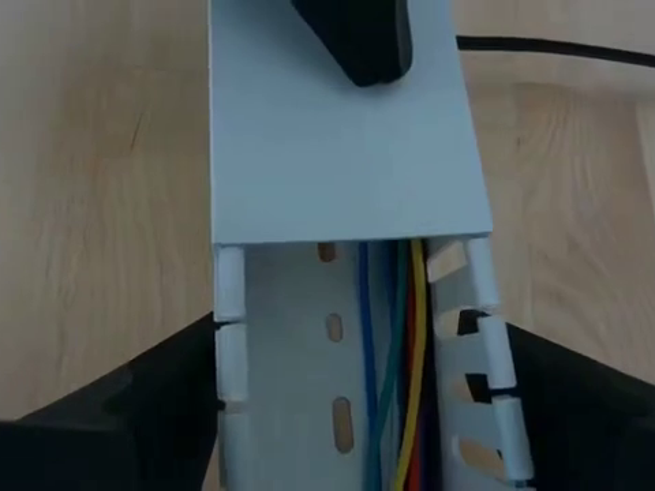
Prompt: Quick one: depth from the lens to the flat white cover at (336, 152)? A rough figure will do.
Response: I'd estimate 9 cm.

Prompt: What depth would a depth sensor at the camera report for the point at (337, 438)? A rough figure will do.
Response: It's roughly 11 cm from the lens.

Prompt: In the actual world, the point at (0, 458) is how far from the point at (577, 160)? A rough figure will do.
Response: The distance is about 17 cm.

